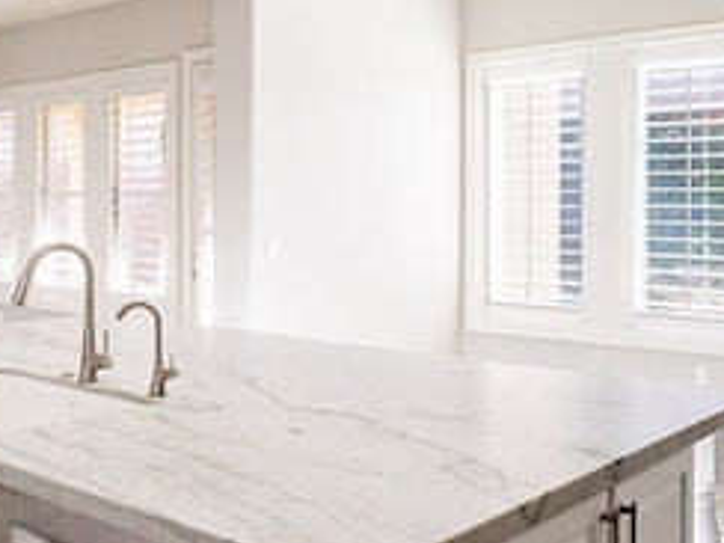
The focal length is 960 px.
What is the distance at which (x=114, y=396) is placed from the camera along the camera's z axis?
2.17 metres

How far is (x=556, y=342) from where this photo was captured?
19.2 ft

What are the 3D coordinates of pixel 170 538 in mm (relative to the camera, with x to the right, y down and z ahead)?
(-266, 370, 1336)

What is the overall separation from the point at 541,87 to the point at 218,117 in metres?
2.13

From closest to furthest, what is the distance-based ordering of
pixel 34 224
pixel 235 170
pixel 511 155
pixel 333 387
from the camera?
pixel 333 387
pixel 235 170
pixel 511 155
pixel 34 224

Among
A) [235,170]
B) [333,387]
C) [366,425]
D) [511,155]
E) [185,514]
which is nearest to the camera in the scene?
[185,514]

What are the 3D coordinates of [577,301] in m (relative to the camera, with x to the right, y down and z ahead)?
(1.29, 0.18, 5.76)

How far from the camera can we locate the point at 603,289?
5.62 meters

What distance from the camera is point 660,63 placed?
17.6ft

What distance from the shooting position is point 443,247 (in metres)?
6.11

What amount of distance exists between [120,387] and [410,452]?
868mm

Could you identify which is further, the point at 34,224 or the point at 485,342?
the point at 34,224

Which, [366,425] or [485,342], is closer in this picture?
[366,425]

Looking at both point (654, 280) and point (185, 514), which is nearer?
point (185, 514)

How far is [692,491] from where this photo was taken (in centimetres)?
205

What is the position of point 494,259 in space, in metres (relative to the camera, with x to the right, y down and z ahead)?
(0.86, -0.08, 6.21)

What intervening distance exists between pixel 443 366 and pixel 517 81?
3.89 meters

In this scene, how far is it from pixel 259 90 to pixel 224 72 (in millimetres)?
253

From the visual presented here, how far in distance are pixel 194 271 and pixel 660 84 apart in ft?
10.4

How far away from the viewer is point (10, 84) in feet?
25.3

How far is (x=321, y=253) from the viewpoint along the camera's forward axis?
5.20 m

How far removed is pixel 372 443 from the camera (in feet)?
5.66

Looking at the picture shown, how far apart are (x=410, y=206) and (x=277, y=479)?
14.4 feet
